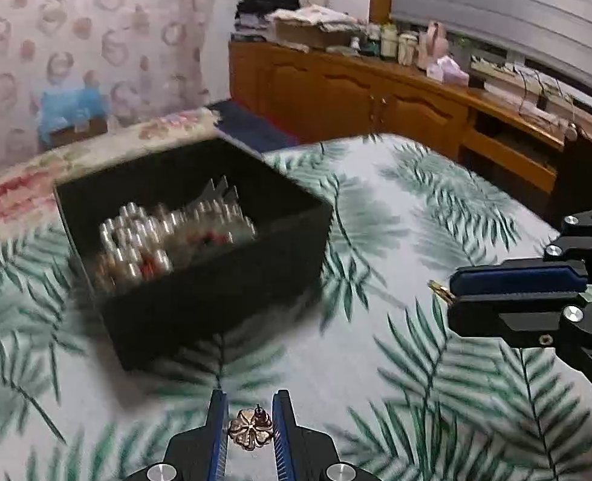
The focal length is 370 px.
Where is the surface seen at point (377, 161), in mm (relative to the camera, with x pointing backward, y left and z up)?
(-393, -89, 88)

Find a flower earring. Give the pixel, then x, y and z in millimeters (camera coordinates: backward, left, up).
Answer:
(249, 431), at (-114, 15, -64)

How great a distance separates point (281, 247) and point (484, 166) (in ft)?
4.347

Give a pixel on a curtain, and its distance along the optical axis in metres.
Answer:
[10, 37], 1.222 metres

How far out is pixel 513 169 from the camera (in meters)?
1.088

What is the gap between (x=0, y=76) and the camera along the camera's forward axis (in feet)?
4.199

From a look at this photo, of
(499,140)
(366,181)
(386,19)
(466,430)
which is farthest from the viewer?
(386,19)

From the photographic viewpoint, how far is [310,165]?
36.1 cm

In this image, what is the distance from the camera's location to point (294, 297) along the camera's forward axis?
21.6 centimetres

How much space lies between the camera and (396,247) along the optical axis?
269mm

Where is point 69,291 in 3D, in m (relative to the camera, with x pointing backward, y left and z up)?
(-0.202, 0.142, -0.028)

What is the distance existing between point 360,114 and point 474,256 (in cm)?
138.4

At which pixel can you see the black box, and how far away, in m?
(191,243), 0.217 m

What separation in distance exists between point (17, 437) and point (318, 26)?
1783mm

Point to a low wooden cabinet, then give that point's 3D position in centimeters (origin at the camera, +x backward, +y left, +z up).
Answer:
(373, 98), at (-145.4, -32.9, 59.9)

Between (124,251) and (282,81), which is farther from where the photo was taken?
(282,81)

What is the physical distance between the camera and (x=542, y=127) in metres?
1.039

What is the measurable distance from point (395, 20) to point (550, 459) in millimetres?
2082

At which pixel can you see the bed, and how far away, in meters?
(373, 213), 0.304 meters

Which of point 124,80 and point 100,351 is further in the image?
point 124,80

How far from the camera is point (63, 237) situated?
0.243m

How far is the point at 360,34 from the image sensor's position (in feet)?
5.378
